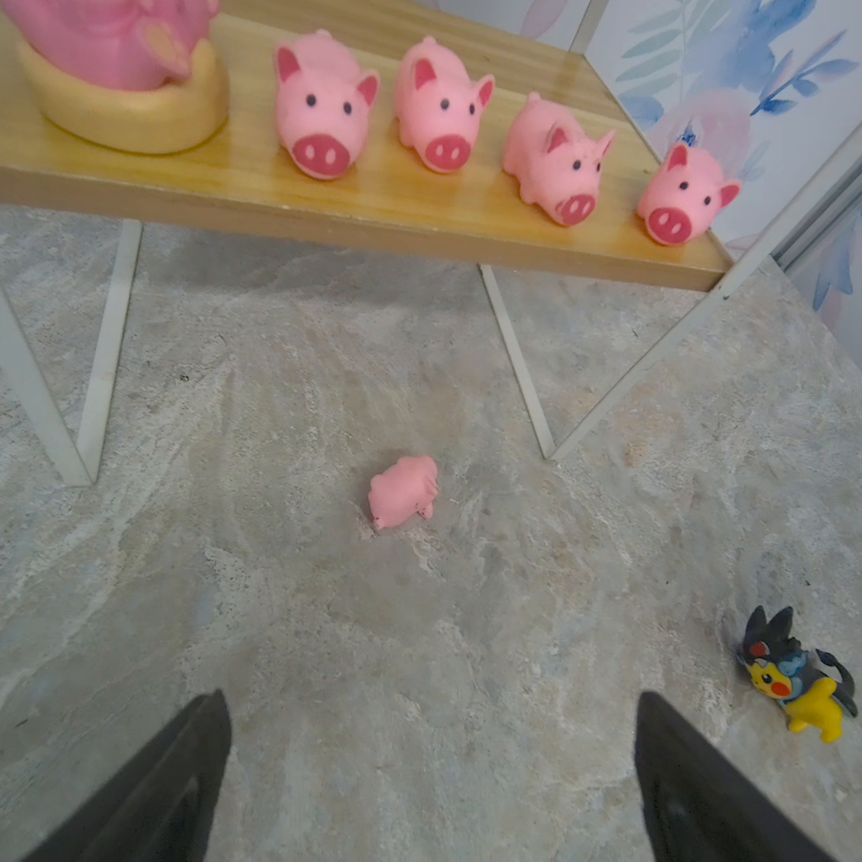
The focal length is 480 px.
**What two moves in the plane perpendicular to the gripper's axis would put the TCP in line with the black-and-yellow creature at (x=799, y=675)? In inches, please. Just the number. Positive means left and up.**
[-8.1, -5.6]

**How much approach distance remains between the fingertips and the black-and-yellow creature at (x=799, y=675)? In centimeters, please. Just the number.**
12.1

